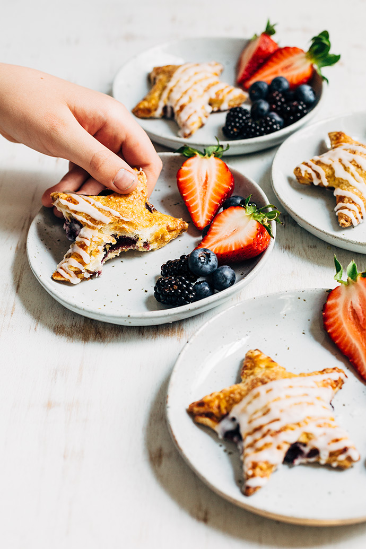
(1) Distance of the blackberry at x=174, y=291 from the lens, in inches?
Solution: 15.5
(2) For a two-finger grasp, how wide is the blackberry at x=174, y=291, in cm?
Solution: 2.4
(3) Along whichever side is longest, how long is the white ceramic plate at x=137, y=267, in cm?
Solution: 15.0
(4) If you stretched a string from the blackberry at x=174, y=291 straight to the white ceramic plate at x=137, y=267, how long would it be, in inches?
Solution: 2.0
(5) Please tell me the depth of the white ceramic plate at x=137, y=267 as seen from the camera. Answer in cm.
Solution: 43.4
